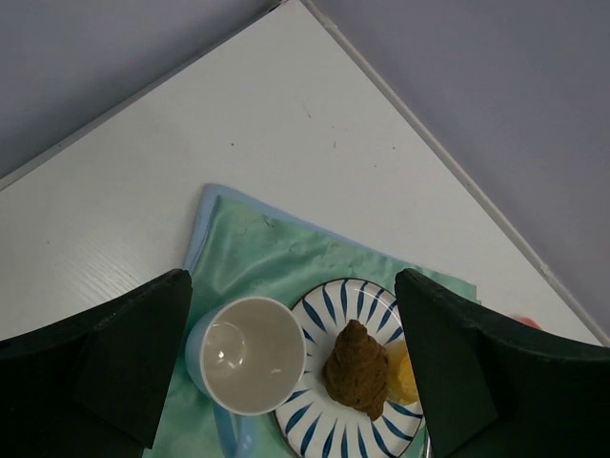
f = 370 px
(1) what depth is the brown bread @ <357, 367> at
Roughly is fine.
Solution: Depth: 35 centimetres.
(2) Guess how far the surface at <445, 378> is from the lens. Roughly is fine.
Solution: I'd estimate 10 centimetres.
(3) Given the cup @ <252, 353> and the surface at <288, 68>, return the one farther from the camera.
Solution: The surface at <288, 68> is more distant.
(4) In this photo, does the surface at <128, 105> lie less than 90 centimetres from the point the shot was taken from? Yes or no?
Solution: Yes.
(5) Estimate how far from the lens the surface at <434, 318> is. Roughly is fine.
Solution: Roughly 11 centimetres from the viewpoint.
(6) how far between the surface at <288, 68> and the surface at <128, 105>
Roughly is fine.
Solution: Around 20 centimetres, point to point.
